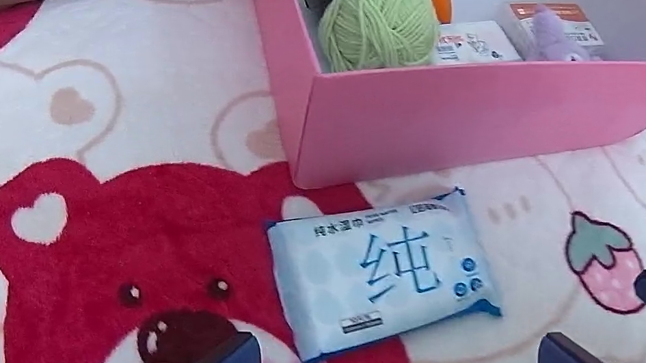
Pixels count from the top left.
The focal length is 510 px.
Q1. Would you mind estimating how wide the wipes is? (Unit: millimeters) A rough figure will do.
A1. about 72 mm

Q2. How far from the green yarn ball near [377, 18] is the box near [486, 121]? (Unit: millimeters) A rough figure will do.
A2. about 89 mm

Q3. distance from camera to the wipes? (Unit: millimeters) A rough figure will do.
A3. about 279 mm

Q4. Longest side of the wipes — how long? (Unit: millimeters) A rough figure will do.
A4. about 119 mm

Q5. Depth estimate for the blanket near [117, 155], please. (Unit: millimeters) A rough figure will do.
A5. about 277 mm

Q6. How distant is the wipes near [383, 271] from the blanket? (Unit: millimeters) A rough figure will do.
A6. about 177 mm

